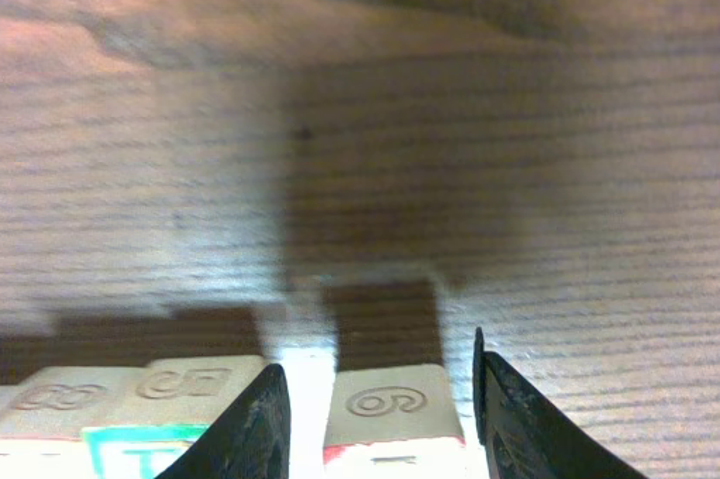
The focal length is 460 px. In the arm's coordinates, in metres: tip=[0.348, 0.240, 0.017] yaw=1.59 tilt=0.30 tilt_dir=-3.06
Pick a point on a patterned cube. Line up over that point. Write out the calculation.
Patterned cube: at (24, 451)
Going straight down, the gripper lands at: (373, 353)
Error right in the picture ≈ -0.070 m
Error up in the picture ≈ -0.011 m
Picture right, in the arm's axes = (cos(yaw), sin(yaw)) = (cos(1.59), sin(1.59)) = (-0.019, 1.000)
Picture up, in the arm's axes = (-sin(yaw), cos(yaw)) = (-1.000, -0.019)
Move = error right × picture right + error up × picture up = -0.070 × (-0.019, 1.000) + (-0.011) × (-1.000, -0.019) = (0.012, -0.070) m
Target = tip + move = (0.348, 0.240) + (0.012, -0.070) = (0.360, 0.170) m
Length of the move = √(0.012² + (-0.070)²) = 0.071 m
Lined up already (within 0.02 m)? 0.071 ≥ 0.02, so no
